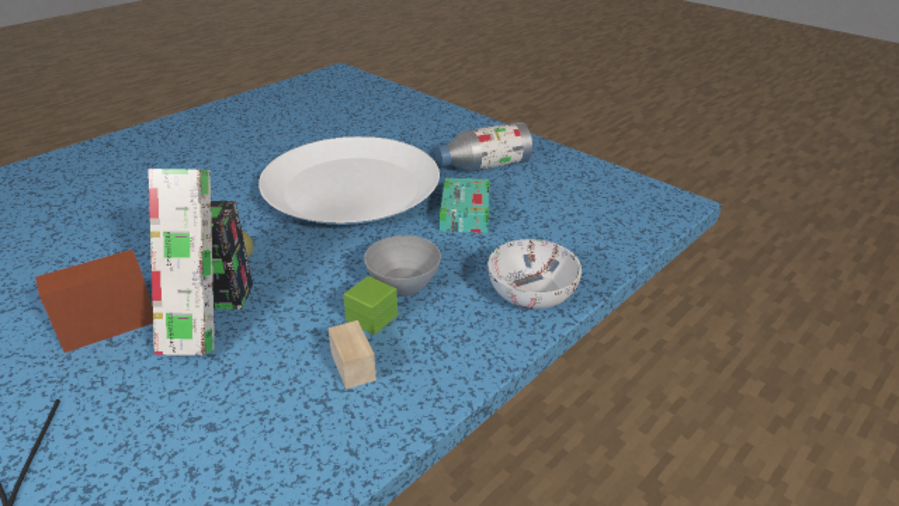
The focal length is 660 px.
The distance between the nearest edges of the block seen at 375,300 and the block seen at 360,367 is 0.019 metres.
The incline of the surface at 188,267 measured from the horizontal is 60 degrees.
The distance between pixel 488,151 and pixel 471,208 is 0.137 metres.
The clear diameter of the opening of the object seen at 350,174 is 0.234 metres.
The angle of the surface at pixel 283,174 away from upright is 58 degrees.
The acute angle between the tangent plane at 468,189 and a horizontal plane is 0 degrees.
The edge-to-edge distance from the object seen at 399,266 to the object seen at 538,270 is 0.051 metres.
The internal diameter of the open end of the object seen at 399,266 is 0.080 metres.
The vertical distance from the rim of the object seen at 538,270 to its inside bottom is 0.034 metres.
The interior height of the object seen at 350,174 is 0.020 metres.
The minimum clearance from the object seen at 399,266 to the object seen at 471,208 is 0.075 metres.
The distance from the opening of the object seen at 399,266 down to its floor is 0.033 metres.
